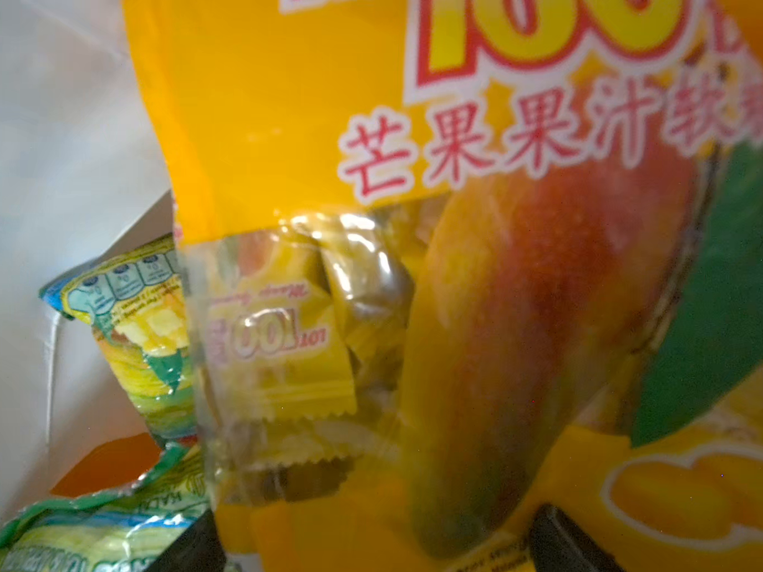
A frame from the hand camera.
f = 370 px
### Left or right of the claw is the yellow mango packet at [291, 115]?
left

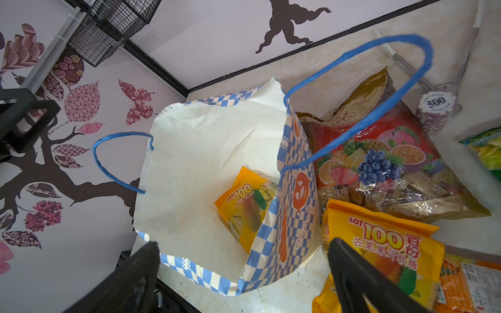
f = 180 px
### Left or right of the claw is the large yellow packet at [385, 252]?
right

